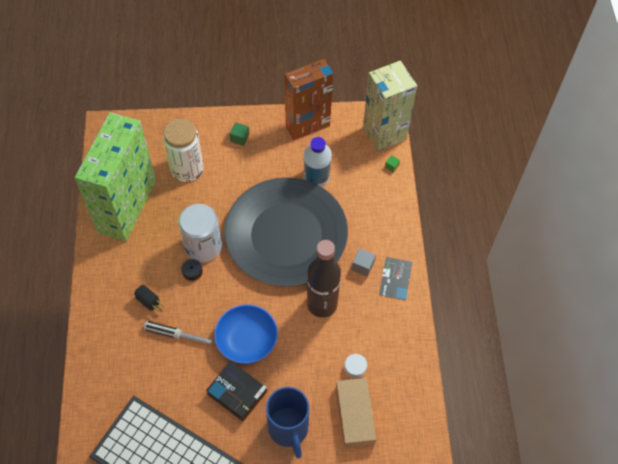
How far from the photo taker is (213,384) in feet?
5.108

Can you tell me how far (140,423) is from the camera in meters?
1.532

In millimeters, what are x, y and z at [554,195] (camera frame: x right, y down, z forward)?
(563, -83, 1982)

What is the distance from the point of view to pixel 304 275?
167.8cm

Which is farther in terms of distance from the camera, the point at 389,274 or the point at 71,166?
the point at 71,166

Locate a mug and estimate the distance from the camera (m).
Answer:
(288,414), 1.557 m

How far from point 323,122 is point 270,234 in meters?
0.282

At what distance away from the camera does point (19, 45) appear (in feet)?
9.964

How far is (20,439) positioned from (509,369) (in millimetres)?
1370

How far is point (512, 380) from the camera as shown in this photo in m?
2.415

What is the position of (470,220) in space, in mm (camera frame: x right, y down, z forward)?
(509, -35, 2721)

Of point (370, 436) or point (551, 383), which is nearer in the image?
point (370, 436)

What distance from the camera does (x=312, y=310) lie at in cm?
164.1

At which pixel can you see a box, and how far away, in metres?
(117,176), 1.579 metres

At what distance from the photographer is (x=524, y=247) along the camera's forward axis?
2.239m

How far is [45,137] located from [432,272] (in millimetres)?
1334

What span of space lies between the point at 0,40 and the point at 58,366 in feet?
4.144

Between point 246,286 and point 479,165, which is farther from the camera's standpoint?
point 479,165

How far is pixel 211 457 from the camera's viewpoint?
1.505m
